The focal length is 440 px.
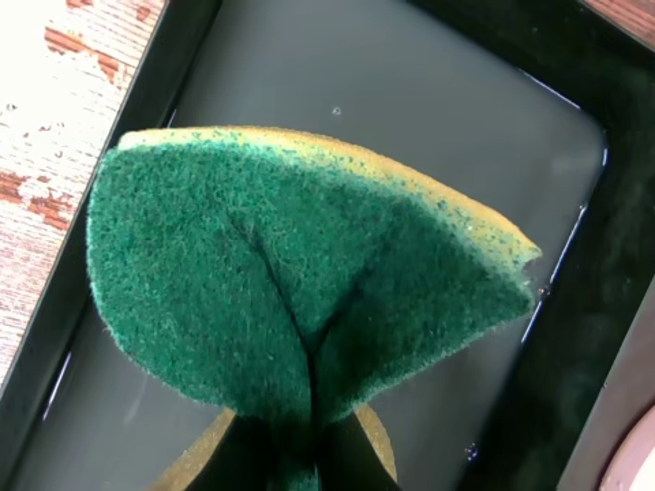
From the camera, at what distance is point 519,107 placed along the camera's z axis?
0.19m

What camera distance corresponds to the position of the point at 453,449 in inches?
7.77

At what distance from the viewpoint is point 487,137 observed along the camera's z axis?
0.19 m

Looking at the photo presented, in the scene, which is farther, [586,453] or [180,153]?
[586,453]

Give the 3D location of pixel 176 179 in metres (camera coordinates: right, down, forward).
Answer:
(-0.024, -0.010, 0.068)

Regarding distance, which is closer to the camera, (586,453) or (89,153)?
(89,153)

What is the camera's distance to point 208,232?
72 millimetres

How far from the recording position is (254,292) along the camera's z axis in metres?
0.07

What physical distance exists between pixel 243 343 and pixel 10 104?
0.443 ft

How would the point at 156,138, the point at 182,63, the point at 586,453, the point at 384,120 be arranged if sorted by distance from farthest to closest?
the point at 586,453 → the point at 384,120 → the point at 182,63 → the point at 156,138

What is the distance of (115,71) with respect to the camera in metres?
0.15

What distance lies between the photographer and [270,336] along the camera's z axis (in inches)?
2.94

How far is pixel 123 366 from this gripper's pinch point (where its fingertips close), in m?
0.10

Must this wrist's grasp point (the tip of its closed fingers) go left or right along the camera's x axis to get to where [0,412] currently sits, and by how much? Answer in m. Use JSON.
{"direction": "left", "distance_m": 0.086}

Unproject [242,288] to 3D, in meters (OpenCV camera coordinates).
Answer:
(-0.014, 0.007, 0.074)

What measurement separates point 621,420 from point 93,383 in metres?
0.24

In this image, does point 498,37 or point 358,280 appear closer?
point 358,280

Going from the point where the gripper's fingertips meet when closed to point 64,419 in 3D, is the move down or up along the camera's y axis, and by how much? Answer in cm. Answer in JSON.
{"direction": "down", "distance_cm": 3.0}

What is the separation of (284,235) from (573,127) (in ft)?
0.57

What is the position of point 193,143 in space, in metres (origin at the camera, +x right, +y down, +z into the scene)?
(-0.021, -0.016, 0.067)

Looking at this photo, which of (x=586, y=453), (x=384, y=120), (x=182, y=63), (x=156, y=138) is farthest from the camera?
(x=586, y=453)

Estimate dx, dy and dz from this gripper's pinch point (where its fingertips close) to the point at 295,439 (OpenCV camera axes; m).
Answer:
(0.002, -0.001, -0.020)

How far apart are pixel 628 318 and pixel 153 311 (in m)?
0.17

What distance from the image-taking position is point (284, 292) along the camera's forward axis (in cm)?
7.5

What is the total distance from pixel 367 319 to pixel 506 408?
0.15m

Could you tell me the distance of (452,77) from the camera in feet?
0.59

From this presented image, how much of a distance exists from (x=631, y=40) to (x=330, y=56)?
104mm
